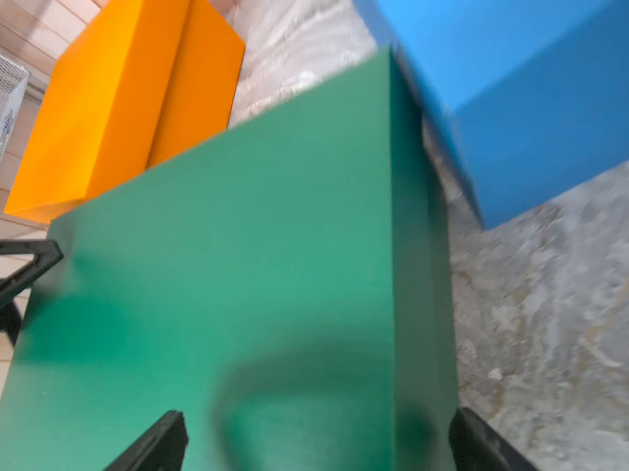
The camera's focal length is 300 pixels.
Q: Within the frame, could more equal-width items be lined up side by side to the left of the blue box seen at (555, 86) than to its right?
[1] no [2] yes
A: 2
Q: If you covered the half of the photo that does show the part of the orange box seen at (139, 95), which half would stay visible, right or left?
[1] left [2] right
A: 2
